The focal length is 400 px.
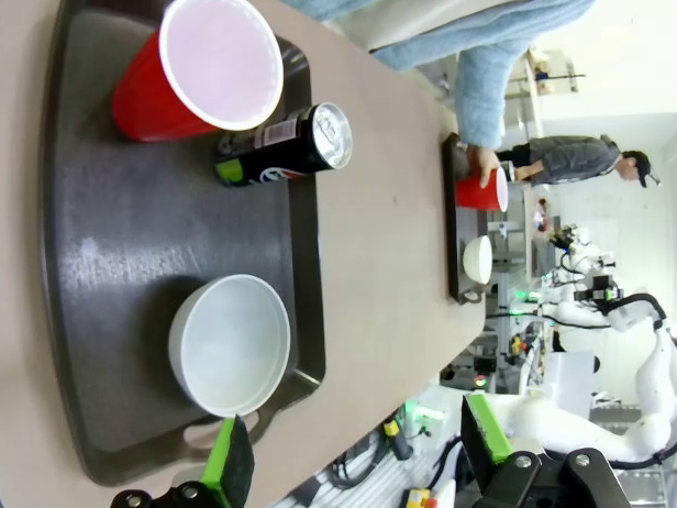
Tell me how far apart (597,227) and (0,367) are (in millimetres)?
4817

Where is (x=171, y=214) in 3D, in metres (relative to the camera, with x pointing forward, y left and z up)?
(0.307, 0.137, 0.032)

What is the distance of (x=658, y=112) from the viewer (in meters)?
2.955

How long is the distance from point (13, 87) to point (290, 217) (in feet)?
0.999

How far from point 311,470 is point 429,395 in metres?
0.661

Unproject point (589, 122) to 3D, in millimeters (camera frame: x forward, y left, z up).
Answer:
(3597, -2743, 1448)

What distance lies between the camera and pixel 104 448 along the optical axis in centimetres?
24.3

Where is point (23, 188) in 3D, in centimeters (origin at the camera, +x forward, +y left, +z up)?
(20.4, 20.9, 4.5)

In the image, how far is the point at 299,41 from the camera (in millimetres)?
451

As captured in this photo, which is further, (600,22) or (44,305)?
(600,22)

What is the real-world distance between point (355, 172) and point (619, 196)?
4.404 m

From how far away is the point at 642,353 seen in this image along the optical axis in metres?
3.339

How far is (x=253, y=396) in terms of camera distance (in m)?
0.319

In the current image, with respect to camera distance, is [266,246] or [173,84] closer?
[173,84]

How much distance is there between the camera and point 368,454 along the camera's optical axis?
0.852 meters

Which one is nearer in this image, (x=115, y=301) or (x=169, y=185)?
(x=115, y=301)

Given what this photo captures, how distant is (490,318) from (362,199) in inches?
85.01

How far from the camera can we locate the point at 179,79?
0.869 ft

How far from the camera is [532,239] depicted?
7.518 feet

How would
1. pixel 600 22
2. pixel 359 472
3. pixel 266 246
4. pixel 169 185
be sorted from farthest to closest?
pixel 600 22, pixel 359 472, pixel 266 246, pixel 169 185

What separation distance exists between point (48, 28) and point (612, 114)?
15.020ft

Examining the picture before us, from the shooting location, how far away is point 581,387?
231.5 centimetres

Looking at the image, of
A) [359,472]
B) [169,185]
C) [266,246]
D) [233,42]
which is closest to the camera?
[233,42]
